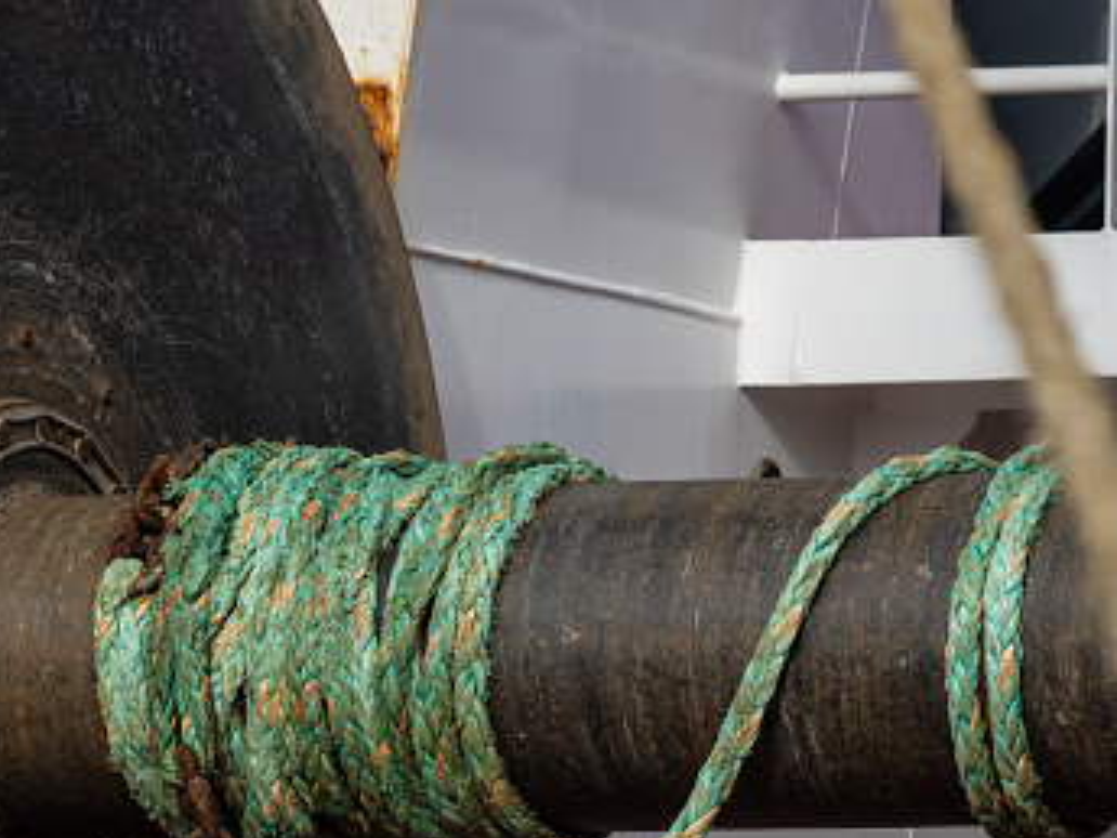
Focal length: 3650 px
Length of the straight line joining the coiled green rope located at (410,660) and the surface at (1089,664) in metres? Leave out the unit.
0.63
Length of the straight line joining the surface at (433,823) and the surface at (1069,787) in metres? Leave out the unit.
0.61
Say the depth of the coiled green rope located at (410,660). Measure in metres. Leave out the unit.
3.40
